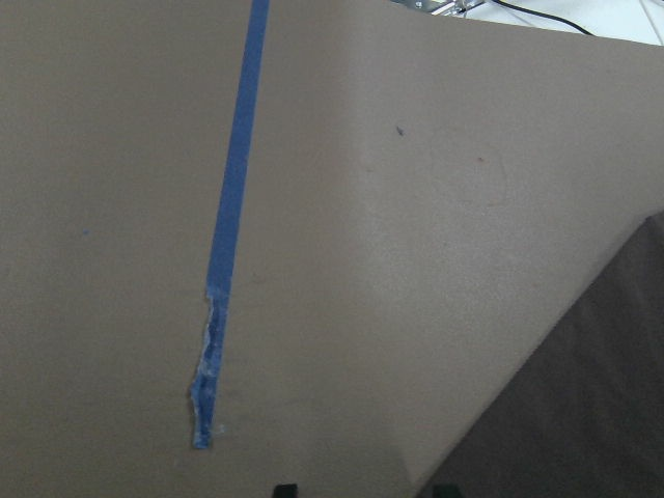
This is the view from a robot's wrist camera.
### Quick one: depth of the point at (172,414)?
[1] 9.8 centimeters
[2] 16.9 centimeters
[2]

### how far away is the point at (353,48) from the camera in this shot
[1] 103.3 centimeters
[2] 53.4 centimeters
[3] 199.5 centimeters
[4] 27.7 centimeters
[4]

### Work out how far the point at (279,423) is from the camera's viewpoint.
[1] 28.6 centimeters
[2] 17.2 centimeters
[2]

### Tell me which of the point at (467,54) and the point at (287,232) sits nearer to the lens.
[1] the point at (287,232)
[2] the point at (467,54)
[1]

